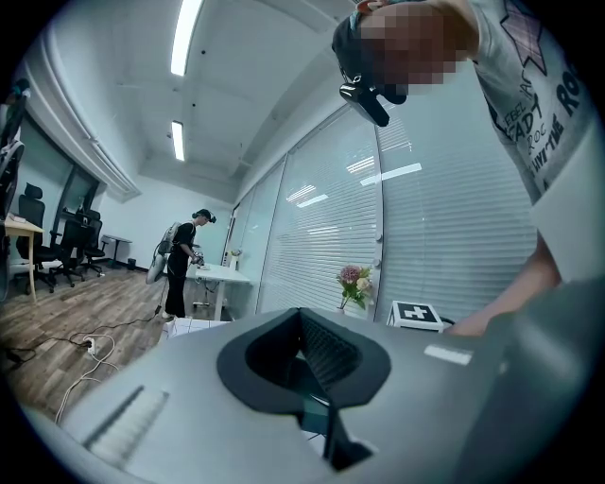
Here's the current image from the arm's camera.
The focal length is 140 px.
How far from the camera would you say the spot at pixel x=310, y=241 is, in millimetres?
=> The z-distance from the camera to the spot at pixel x=310, y=241 is 916 millimetres.
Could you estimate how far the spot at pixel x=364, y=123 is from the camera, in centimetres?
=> The estimated depth of the spot at pixel x=364, y=123 from the camera is 75.3 centimetres.
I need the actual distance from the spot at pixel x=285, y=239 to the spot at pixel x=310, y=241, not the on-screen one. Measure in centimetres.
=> Straight-line distance, the spot at pixel x=285, y=239 to the spot at pixel x=310, y=241: 33.0 centimetres.
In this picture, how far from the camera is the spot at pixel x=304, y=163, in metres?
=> The range from the camera to the spot at pixel x=304, y=163 is 1.274 metres.
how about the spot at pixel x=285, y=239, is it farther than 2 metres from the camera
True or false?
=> false
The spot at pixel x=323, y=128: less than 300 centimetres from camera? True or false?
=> true
